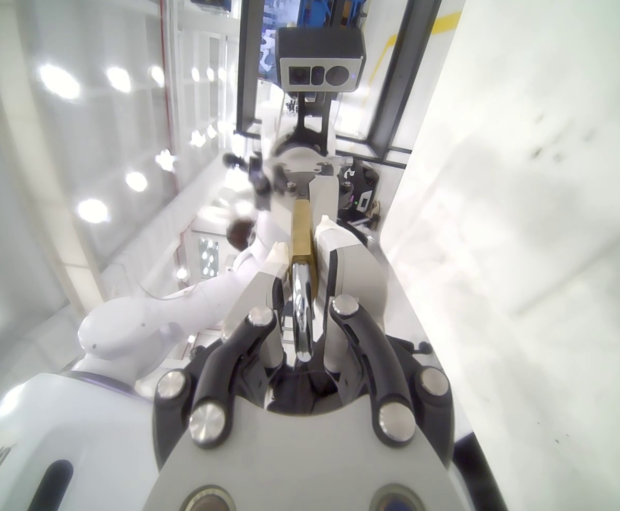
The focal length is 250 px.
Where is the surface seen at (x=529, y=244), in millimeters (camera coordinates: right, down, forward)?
(202, -11, 220)

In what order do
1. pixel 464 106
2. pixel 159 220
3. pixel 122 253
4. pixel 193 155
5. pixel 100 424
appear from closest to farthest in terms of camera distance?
pixel 100 424 < pixel 464 106 < pixel 122 253 < pixel 159 220 < pixel 193 155

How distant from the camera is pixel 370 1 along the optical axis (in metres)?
3.269

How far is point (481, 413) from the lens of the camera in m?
0.245

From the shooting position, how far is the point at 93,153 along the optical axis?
121.42 inches

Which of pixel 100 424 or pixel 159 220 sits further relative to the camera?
pixel 159 220

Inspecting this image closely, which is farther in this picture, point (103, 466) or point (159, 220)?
point (159, 220)

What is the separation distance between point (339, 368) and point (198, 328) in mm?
469

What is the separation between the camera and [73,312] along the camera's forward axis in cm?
339.8

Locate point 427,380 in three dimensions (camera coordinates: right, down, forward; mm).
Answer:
(33, 36, 70)

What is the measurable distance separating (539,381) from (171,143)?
5.493m

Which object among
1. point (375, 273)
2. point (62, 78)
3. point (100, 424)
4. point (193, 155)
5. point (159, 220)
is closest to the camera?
point (375, 273)

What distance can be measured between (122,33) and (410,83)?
413.4 centimetres

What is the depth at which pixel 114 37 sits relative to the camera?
2.900 m

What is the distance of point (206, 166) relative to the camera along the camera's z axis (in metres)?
5.430

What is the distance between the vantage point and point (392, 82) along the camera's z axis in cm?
118.6

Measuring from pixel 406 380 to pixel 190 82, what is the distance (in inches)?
228.08

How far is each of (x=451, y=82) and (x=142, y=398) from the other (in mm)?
641

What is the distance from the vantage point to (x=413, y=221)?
432 millimetres

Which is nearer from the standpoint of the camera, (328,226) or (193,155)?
(328,226)

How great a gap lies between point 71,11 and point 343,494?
437.3cm

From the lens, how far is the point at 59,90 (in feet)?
8.125

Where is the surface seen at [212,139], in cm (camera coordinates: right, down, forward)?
(-213.8, -254.1, 537.2)
